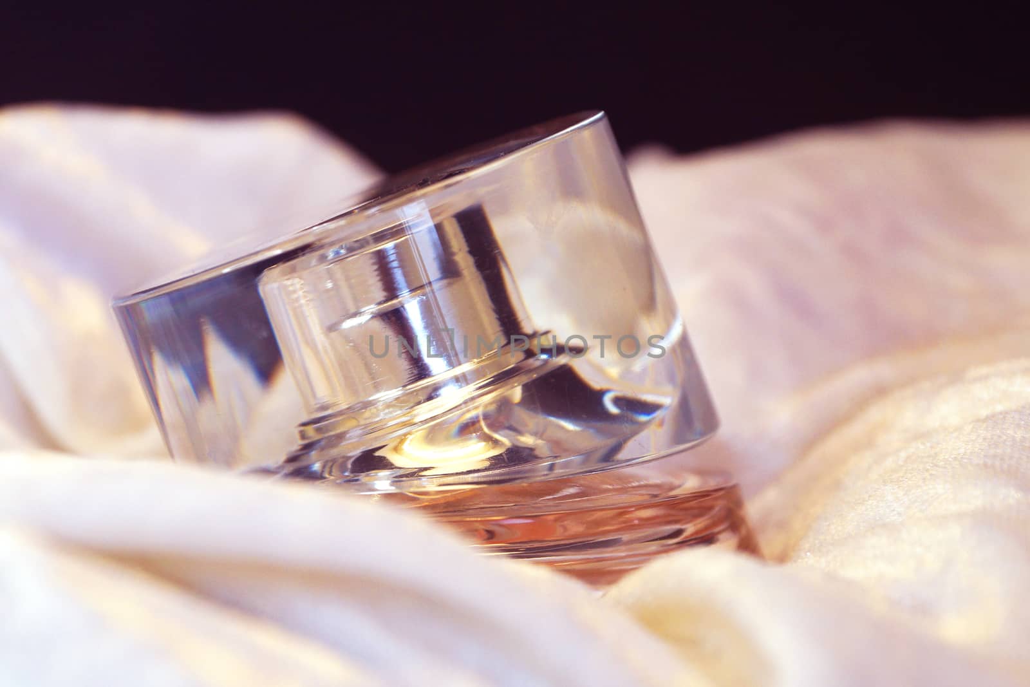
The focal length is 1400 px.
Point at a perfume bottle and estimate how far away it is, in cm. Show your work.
Position in the image: (459, 360)
Edges: (114, 303), (707, 401)
Size in the image = sqrt((707 - 114)^2 + (401 - 303)^2) = 601 px
Physical size ≈ 5.3 cm
Depth = focal length * physical size / size in the image = 1400 * 5.3 / 601 = 12.3 cm
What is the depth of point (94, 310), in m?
0.160
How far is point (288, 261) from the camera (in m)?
0.121
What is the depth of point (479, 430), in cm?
11.9
